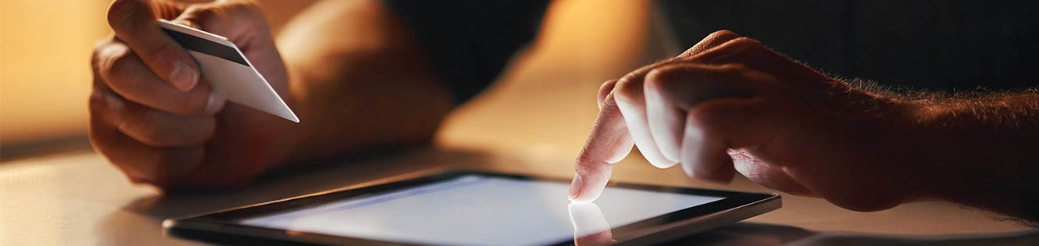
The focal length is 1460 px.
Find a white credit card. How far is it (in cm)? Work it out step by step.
Location: (229, 69)
Endpoints: (159, 19), (298, 122)
Size in the image = sqrt((298 - 159)^2 + (122 - 19)^2) = 173 px
Actual size ≈ 8.2 cm
Depth = focal length * actual size / size in the image = 1460 * 8.2 / 173 = 69.2 cm
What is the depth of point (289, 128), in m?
0.88
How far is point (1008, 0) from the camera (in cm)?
85.8
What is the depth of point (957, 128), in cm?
60.1
